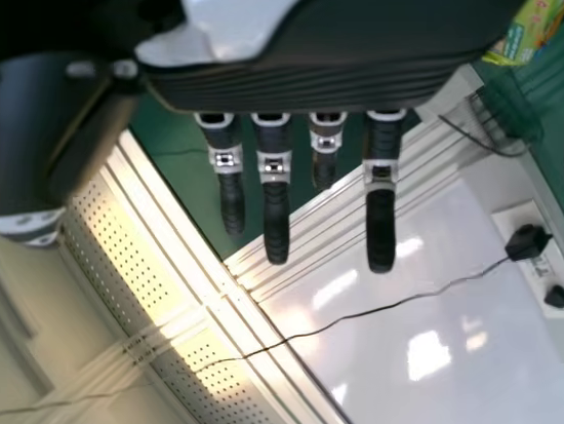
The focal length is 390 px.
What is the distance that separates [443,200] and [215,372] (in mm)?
626

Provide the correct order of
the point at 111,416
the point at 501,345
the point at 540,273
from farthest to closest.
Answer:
the point at 111,416 > the point at 501,345 > the point at 540,273

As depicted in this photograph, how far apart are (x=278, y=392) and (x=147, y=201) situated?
510mm

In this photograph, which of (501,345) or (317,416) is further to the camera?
(317,416)

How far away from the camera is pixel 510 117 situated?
1.580 ft

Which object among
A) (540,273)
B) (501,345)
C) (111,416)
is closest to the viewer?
(540,273)

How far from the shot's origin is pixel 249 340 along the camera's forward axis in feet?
2.642

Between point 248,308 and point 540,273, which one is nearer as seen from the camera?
point 540,273

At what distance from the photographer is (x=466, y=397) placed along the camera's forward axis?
27.17 inches

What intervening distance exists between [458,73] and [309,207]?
0.351m

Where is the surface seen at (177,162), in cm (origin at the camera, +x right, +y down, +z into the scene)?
(-21.3, -10.1, 77.0)

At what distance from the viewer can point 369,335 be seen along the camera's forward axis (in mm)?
730

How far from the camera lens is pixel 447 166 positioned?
2.003ft

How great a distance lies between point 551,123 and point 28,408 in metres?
1.014

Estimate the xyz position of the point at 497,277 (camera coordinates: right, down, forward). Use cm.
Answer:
(38.5, 11.7, 62.1)

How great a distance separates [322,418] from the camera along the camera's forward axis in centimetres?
79.6

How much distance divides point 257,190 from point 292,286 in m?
0.204

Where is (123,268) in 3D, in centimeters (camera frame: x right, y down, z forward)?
(-37.9, 13.4, 87.6)

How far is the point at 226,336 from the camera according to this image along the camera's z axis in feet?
2.703

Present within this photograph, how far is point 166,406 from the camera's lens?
880mm

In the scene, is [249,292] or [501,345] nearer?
[501,345]

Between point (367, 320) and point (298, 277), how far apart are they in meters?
0.160

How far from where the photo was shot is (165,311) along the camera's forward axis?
86.3 cm
